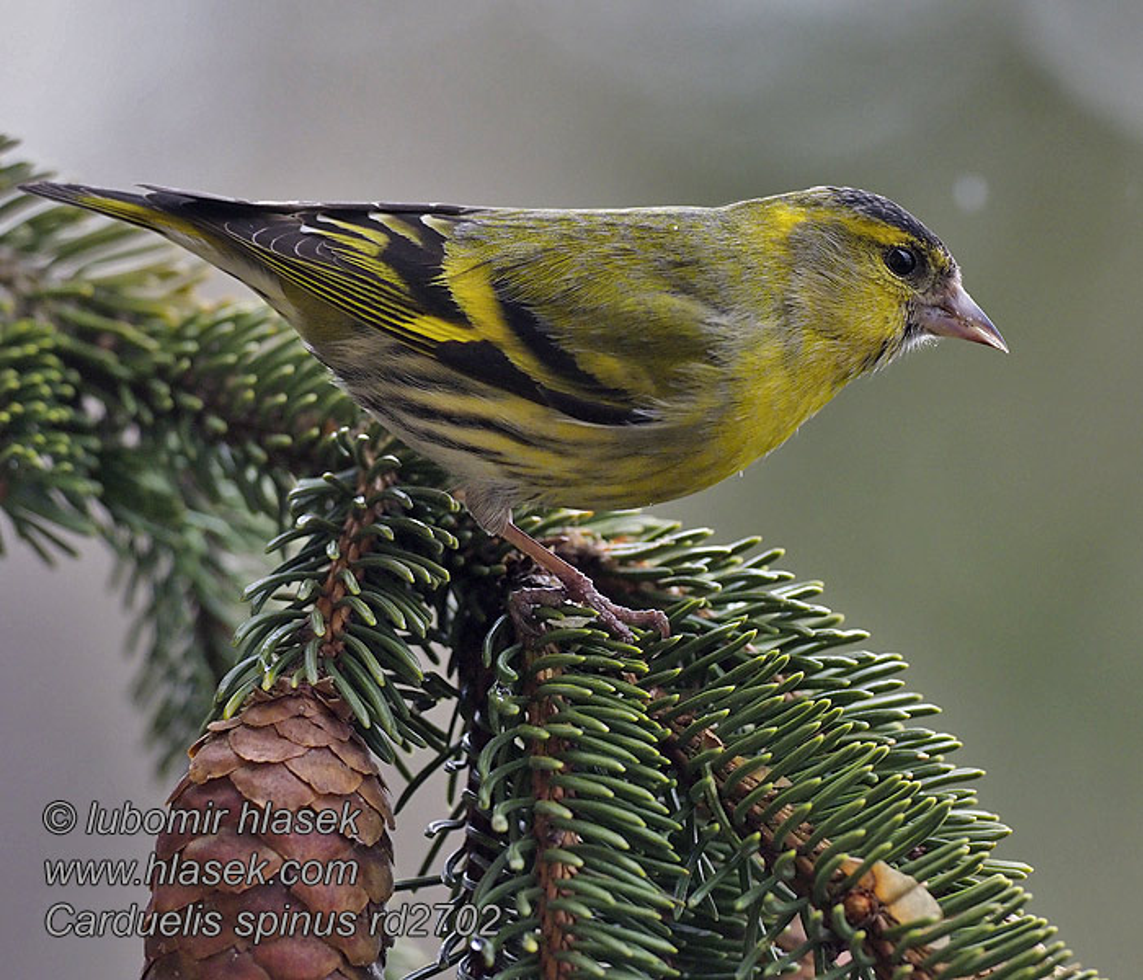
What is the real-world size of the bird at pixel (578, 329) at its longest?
12 cm
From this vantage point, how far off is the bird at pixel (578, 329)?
20 cm
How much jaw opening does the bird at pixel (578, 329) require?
5 cm
